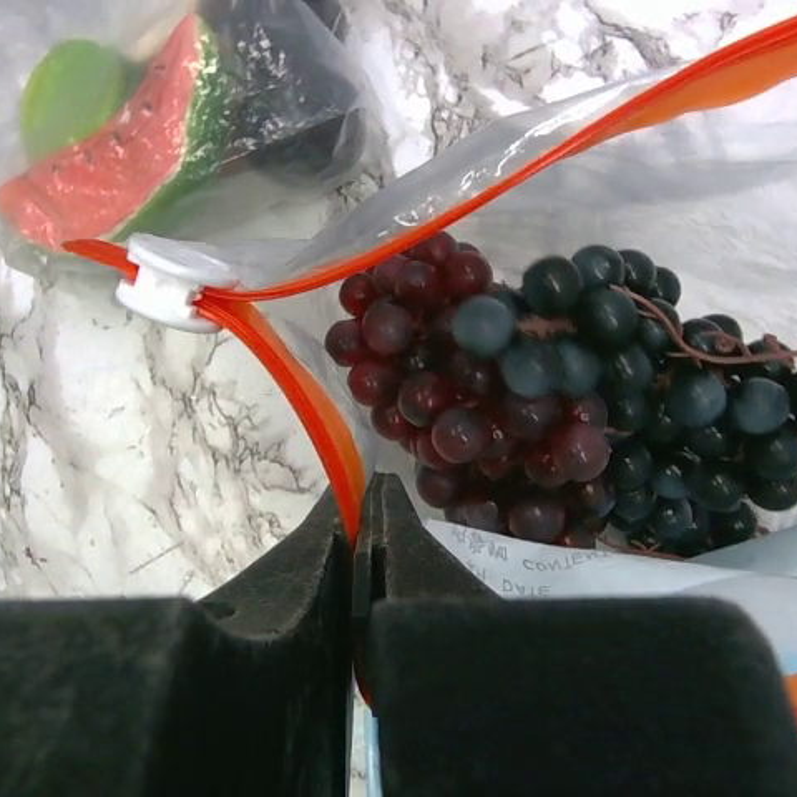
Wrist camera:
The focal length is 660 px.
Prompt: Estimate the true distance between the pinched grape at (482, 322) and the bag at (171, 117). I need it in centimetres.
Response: 19.2

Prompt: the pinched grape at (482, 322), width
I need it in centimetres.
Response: 2.0

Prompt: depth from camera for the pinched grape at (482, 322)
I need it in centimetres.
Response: 20.8

